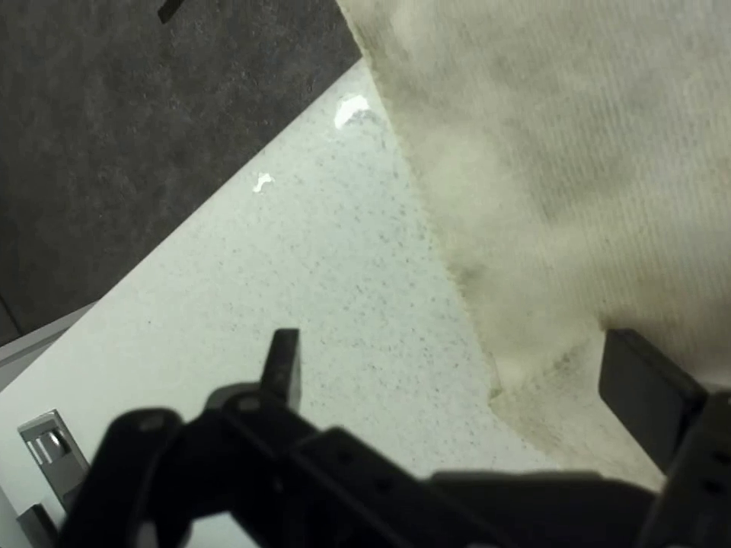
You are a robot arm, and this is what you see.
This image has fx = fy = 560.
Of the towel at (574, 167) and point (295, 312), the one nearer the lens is the towel at (574, 167).
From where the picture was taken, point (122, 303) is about 0.45 m away.
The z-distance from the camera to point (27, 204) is 2.95 m.
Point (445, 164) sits 0.20 m from the camera.
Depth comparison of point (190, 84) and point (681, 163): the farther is point (190, 84).
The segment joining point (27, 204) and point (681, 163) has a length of 3.41 m.
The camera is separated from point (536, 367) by 0.21 m.
